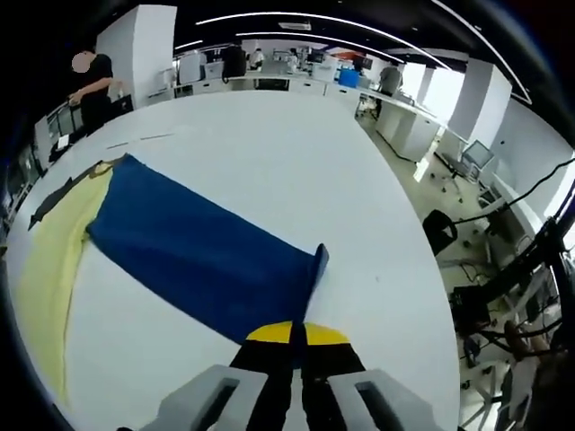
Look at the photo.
- How far back from pixel (190,180) is pixel (371,176) along the optical axis in cm?
- 5.4 centimeters
- From the camera's point of view, is pixel (425,99) or pixel (142,250) farther away?
- pixel (425,99)
- Not the pixel distance, the real one: how far is the blue sleeve at (198,251) from pixel (154,307) in cm?
- 6.9 centimeters
- Find the distance between pixel (325,286) and pixel (142,250). I need it in cm.
- 18.9 centimeters
- Range to pixel (275,259) in cm?
- 16.9 centimeters
- In this picture, how far from the camera is the blue sleeve at (198,251) in cm?
- 16.2 centimeters
- If I'm looking through this camera, how far away is pixel (325,286) in cm?
- 16.0 centimeters
- how far away is pixel (154,307) from the camera in this shot
I need it in cm.
- 12.5 centimeters
